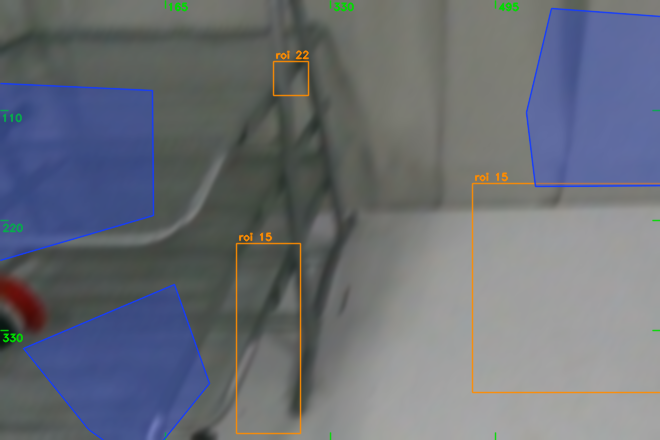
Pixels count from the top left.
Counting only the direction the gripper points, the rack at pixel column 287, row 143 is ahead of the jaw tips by 40 centimeters.
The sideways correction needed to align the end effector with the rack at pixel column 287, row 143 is 11 centimeters to the left.
